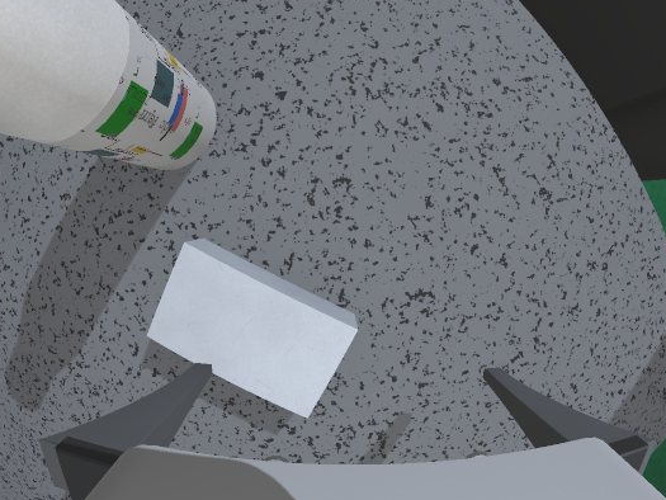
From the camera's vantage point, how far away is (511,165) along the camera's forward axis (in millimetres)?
161

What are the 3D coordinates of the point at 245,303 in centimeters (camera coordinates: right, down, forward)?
(-3.3, 2.1, 14.3)

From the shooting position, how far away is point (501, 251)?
0.17 meters

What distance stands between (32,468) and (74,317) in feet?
0.45

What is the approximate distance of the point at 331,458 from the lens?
17.5cm

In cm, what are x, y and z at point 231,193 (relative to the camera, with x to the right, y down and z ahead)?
(-4.4, -2.4, 16.1)

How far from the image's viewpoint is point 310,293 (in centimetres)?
16.4

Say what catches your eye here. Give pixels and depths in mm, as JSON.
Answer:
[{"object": "block", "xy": [251, 326], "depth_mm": 144}, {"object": "bottle", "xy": [47, 53], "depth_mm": 54}]

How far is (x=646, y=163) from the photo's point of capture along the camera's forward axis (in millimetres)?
280

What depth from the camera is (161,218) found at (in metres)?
0.16

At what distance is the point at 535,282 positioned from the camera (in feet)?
0.55

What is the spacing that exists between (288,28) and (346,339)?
136 millimetres

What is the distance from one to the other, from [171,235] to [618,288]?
0.746ft

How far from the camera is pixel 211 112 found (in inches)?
5.90

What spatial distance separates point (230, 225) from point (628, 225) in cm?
20.3
